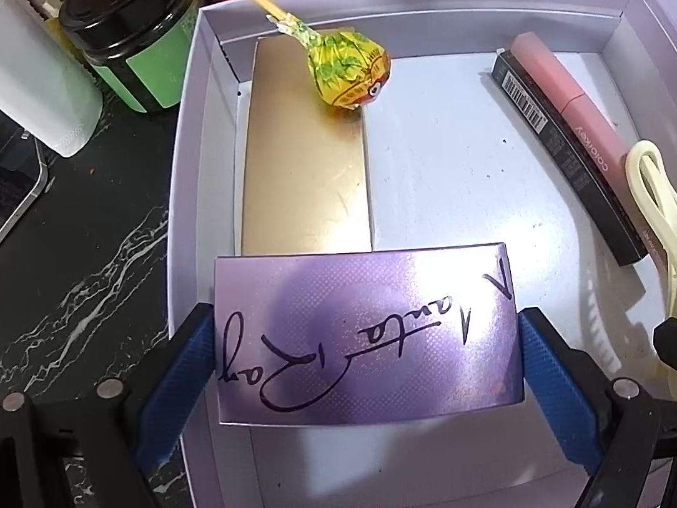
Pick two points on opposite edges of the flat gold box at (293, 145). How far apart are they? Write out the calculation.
Real size: about 4.3 cm
Edge pixels: (245, 145), (363, 145)
Apparent size = 363 - 245 = 118 px
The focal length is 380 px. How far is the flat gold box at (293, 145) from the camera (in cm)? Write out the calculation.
Depth = focal length * real size / apparent size = 380 * 4.3 / 118 = 13.8 cm
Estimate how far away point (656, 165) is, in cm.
12.2
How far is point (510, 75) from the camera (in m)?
0.168
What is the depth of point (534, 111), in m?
0.164
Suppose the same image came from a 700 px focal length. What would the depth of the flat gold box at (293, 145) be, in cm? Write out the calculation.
Depth = focal length * real size / apparent size = 700 * 4.3 / 118 = 25.5 cm
